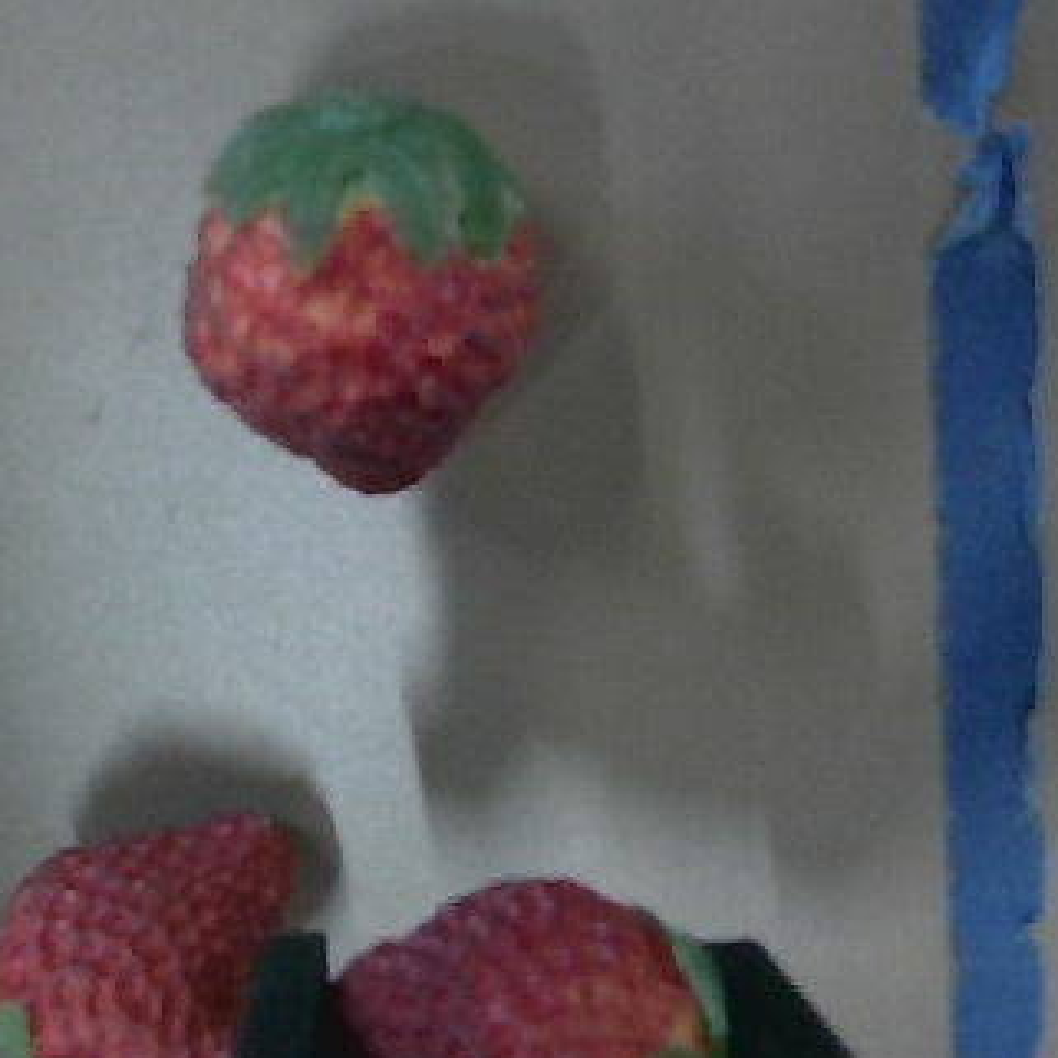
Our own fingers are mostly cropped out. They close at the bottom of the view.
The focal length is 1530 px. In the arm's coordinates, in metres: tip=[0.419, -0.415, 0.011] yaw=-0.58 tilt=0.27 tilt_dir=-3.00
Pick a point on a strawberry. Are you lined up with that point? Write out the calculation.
Strawberry: pixel (364, 291)
Going straight down, the gripper lands at: (534, 947)
Offset right in the image ≈ -0.009 m
Offset up in the image ≈ 0.081 m
Image right, in the arm's axes = (cos(yaw), sin(yaw)) = (cos(-0.58), sin(-0.58)) = (0.836, -0.548)
Image up, in the arm's axes = (-sin(yaw), cos(yaw)) = (0.548, 0.836)
Move = offset right * image right + offset up * image up = -0.009 * (0.836, -0.548) + 0.081 * (0.548, 0.836) = (0.037, 0.073) m
Target = tip + move = (0.419, -0.415) + (0.037, 0.073) = (0.456, -0.342) m
Length of the move = sqrt(0.037^2 + 0.073^2) = 0.082 m
Lined up (within 0.02 m)? 0.082 >= 0.02, so no
